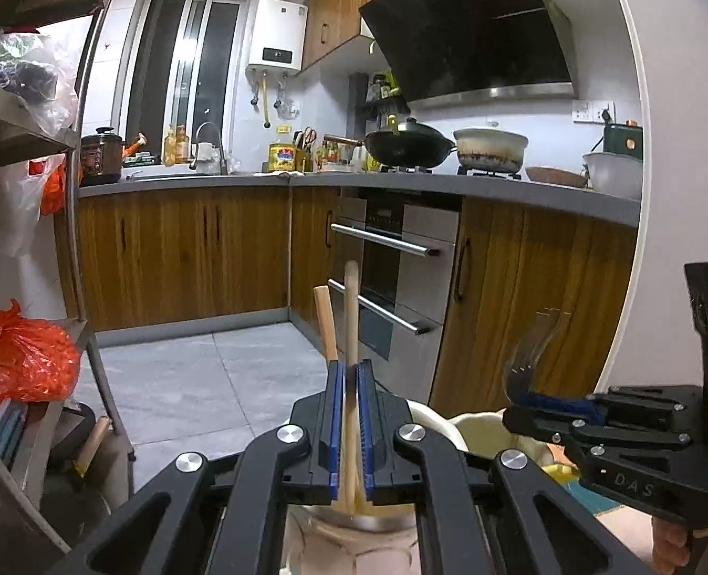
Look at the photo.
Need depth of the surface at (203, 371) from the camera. approx. 122.2 centimetres
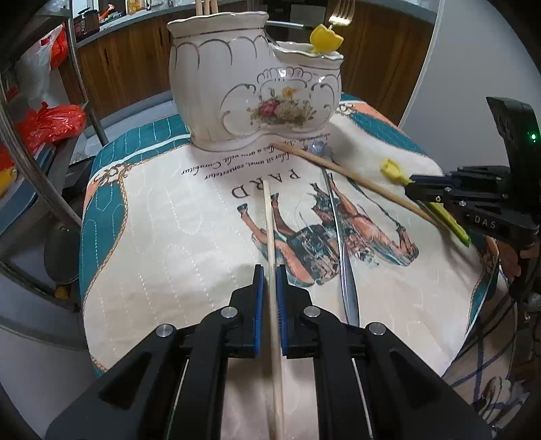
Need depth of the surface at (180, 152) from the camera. approx. 18.6 centimetres
